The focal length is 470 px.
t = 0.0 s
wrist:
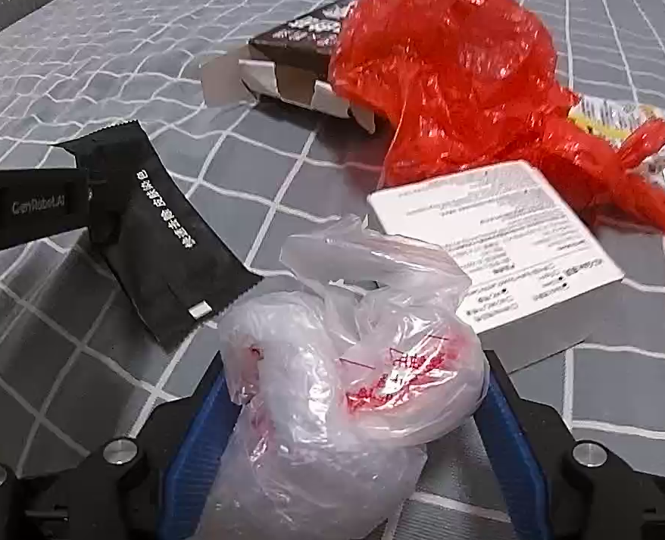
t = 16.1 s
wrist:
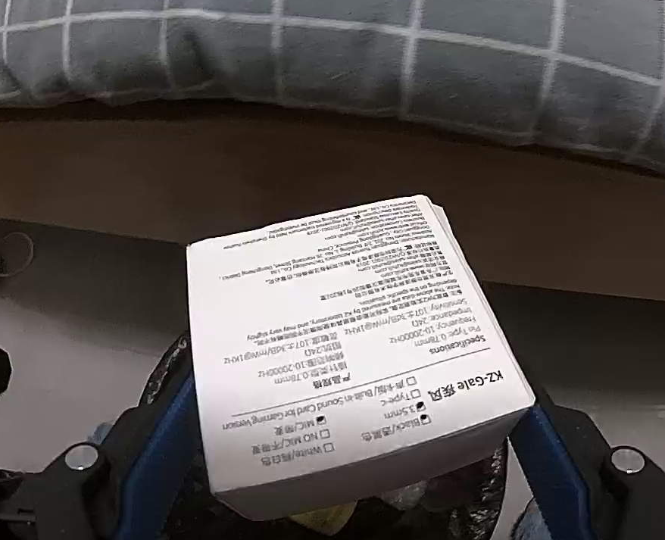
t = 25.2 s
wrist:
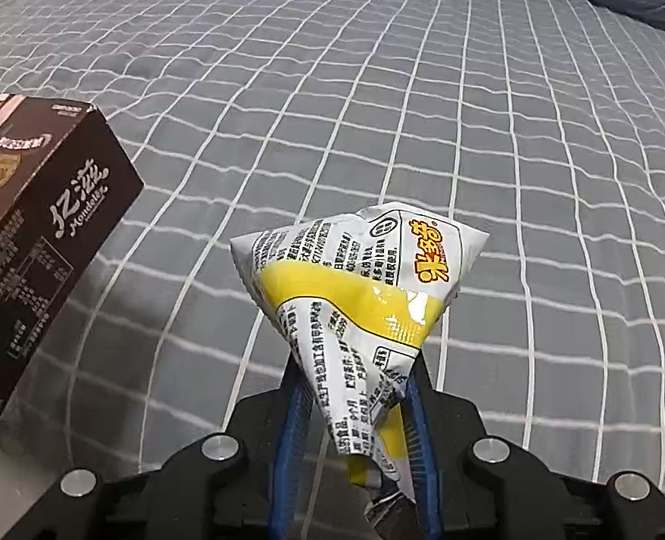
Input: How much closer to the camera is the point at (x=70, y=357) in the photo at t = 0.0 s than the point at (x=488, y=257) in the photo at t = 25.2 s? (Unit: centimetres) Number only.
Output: 10.9
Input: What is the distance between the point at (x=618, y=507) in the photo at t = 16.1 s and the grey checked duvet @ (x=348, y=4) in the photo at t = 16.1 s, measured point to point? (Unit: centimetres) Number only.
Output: 16.1
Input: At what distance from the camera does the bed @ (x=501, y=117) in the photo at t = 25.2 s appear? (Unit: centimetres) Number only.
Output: 38.6
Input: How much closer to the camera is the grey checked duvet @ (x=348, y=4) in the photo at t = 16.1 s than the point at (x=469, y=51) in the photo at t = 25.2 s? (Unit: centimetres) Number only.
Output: 34.8
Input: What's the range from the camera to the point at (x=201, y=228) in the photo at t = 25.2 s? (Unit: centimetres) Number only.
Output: 29.5
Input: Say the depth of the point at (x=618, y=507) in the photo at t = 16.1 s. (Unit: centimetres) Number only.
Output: 6.1
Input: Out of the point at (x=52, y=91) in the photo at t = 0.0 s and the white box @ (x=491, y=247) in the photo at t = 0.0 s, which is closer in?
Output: white box @ (x=491, y=247) in the photo at t = 0.0 s
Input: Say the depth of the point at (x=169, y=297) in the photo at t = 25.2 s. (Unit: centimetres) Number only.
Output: 25.5
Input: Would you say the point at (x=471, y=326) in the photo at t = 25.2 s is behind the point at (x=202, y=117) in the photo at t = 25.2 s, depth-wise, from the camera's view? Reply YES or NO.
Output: NO
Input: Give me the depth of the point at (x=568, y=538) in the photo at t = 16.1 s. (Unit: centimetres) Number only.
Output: 6.4
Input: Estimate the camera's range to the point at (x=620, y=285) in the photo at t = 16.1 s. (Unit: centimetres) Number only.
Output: 31.6
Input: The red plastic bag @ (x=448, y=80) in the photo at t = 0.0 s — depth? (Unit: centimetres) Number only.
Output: 18.8
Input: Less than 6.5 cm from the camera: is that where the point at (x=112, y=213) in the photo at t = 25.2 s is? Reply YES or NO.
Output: NO
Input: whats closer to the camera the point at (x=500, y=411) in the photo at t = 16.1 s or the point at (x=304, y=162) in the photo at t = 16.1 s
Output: point at (x=500, y=411) in the photo at t = 16.1 s
